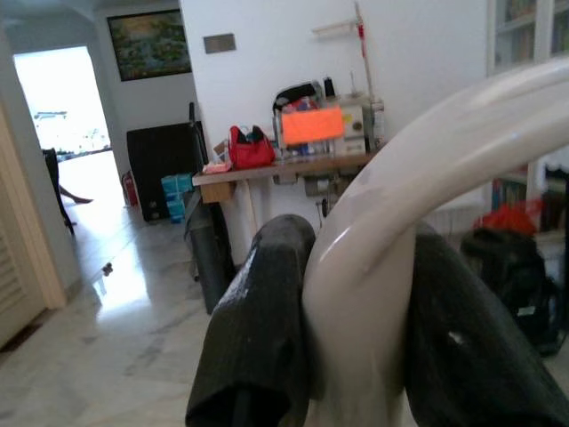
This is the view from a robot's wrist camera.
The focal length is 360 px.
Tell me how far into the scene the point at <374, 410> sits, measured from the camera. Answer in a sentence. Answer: The point at <374, 410> is at a depth of 7.2 centimeters.
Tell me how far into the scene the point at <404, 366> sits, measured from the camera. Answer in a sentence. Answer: The point at <404, 366> is at a depth of 6.6 centimeters.
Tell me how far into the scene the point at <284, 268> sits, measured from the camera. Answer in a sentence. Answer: The point at <284, 268> is at a depth of 6.8 centimeters.
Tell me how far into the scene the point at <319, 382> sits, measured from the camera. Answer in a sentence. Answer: The point at <319, 382> is at a depth of 6.9 centimeters.
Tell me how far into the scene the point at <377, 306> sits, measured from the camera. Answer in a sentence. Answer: The point at <377, 306> is at a depth of 6.0 centimeters.
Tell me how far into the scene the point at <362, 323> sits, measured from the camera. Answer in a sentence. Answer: The point at <362, 323> is at a depth of 6.1 centimeters.
